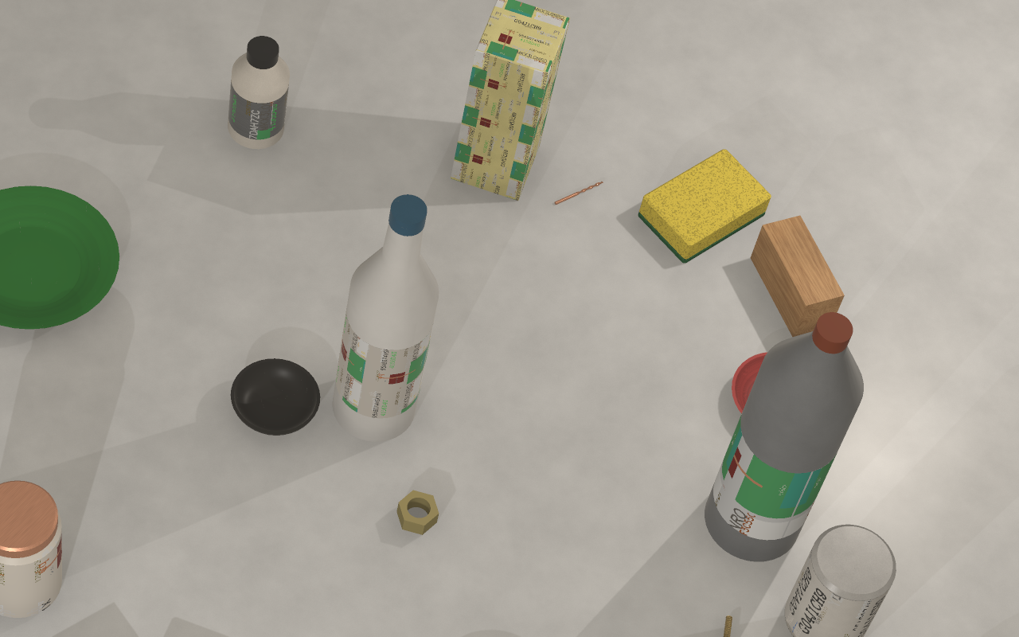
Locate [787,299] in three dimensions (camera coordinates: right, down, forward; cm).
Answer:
(26.4, -1.8, 244.1)

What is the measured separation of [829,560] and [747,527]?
3.95 inches

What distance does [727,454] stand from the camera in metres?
2.25

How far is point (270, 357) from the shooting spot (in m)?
2.36

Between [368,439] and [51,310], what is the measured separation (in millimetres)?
313

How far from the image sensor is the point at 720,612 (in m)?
2.27

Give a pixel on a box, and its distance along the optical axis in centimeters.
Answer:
[509, 97], 238.1 centimeters

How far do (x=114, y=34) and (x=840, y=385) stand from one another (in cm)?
86.3

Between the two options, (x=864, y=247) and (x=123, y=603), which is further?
(x=864, y=247)

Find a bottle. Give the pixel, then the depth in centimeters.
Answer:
(387,330), 217.5 centimeters

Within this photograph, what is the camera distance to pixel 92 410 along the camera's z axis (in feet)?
7.54

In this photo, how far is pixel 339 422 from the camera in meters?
2.32

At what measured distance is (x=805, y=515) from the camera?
2266mm

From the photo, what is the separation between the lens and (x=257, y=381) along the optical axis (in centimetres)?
233.1

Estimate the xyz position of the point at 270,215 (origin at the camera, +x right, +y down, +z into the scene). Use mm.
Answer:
(-228, -98, 2447)

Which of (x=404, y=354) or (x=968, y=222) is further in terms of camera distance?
(x=968, y=222)

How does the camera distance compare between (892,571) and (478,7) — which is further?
(478,7)

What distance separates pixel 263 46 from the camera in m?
2.41

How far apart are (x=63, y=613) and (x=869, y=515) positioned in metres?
0.73
